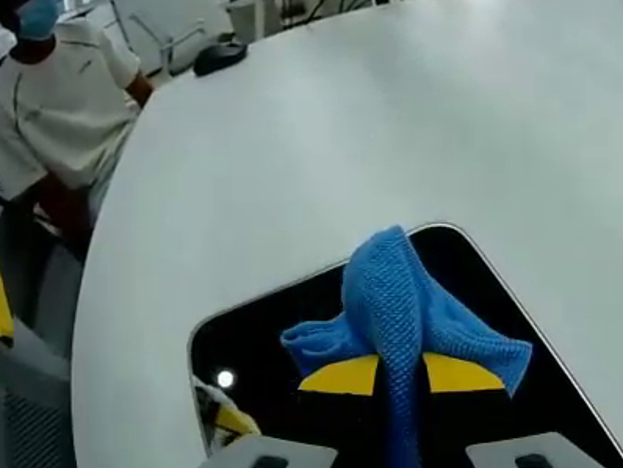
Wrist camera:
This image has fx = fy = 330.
In three-dimensional space, how far apart are the surface at column 511, row 439 and the surface at column 147, row 7 (cm)? 441.4 cm
Range to the surface at column 338, row 241 (cm)? 18.5 cm
Does the surface at column 212, row 90 or the surface at column 147, row 7 sit farther from the camera? the surface at column 147, row 7
From this vantage point, how far off is the surface at column 454, row 14 (cm)? 39.6 cm
Say which is more distant from the camera: the surface at column 316, row 316 or the surface at column 511, row 439. the surface at column 316, row 316
What depth would a depth sensor at the camera report for the surface at column 514, row 376 (cm)? 9.4 cm
How much distance lies between the surface at column 212, row 90 and the surface at column 454, row 14, point to point (cm)? 38.5 cm
Please estimate how far the surface at column 316, row 316 lies from the surface at column 514, row 376. Report lengths in cm. 9.3 cm
